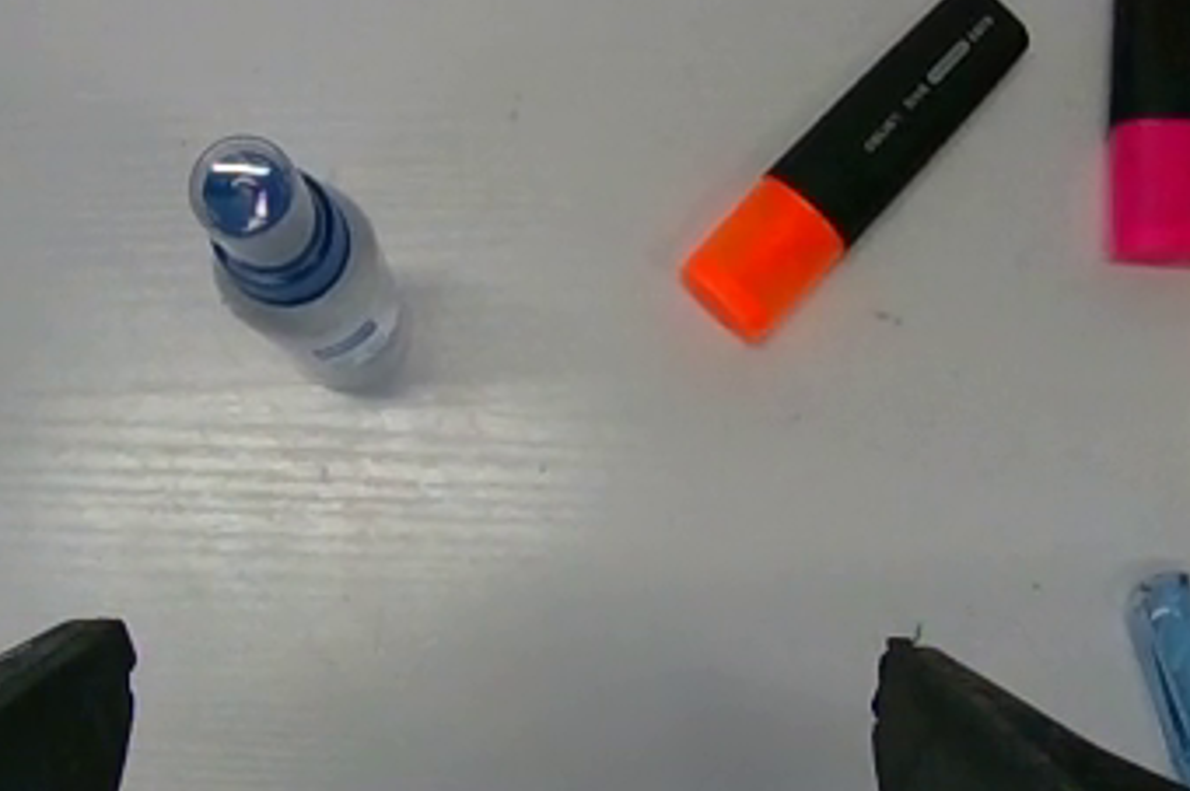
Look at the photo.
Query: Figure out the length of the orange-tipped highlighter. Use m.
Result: about 0.105 m
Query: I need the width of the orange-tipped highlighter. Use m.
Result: about 0.025 m
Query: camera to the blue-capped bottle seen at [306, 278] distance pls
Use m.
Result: about 0.238 m
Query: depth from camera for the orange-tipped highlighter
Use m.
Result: about 0.330 m
